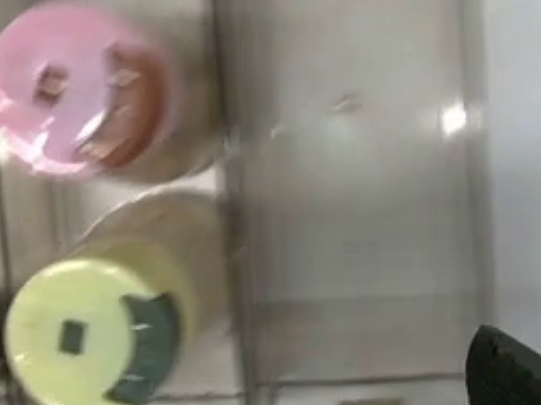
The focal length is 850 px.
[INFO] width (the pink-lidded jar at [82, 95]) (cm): 5.1
